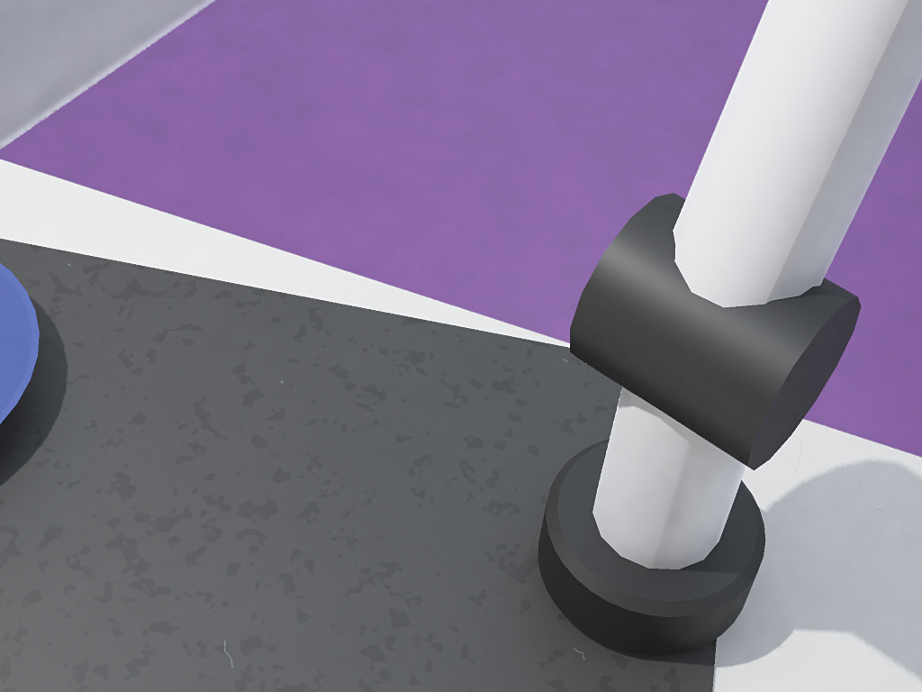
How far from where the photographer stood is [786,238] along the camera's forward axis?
16.60 inches

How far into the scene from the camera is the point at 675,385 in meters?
0.445

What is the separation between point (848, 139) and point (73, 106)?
167.9 cm

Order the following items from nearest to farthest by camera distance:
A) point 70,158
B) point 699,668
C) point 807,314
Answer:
1. point 807,314
2. point 699,668
3. point 70,158

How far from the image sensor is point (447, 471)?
594mm

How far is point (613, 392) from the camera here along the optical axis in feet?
2.067

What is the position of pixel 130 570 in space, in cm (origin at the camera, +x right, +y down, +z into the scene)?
(-12.7, 8.6, 55.0)

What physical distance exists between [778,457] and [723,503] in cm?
11.8

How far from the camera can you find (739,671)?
0.542m

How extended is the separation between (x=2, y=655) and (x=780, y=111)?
0.335 metres

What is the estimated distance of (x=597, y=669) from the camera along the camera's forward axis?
1.761ft

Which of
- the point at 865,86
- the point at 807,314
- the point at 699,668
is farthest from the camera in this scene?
the point at 699,668

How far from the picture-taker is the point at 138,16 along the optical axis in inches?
5.72

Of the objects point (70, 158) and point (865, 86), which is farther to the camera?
point (70, 158)

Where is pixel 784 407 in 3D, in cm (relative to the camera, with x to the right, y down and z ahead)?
(10.1, 1.9, 44.7)

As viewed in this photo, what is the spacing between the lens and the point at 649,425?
0.477 meters

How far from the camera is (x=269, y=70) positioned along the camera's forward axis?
202.2 cm

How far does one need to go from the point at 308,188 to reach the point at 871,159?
148.9cm

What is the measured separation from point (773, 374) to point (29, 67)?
1.057 ft

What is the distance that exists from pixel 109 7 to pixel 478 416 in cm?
48.1

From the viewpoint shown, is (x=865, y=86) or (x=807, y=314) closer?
(x=865, y=86)

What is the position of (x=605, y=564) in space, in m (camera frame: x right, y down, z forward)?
(0.053, 0.080, 0.527)
